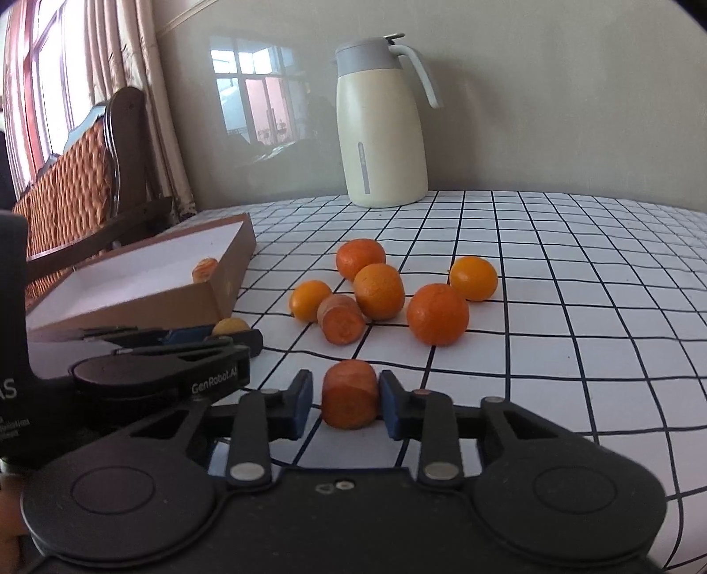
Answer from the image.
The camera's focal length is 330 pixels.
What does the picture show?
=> A black gripper holds an orange chunk over a white table with a black grid, with small orange fruits, a pitcher and a shallow box beyond.
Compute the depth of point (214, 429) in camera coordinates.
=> Approximately 8.3cm.
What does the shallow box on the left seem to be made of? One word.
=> Cardboard
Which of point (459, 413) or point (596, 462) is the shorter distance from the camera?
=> Point (596, 462).
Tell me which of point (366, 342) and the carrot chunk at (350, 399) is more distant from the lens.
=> Point (366, 342).
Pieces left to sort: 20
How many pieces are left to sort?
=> 20 pieces
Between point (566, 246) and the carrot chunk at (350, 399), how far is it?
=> Approximately 29.2cm.
